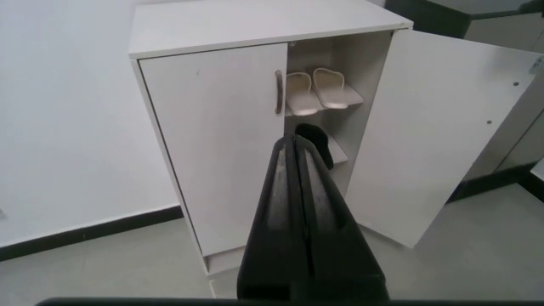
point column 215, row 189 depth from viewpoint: 0.601 metres
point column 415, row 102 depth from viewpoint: 0.555 metres
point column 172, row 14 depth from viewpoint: 0.475 metres
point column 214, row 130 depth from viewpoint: 0.495 metres
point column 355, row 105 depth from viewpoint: 0.704 metres
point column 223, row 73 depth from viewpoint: 0.429 metres
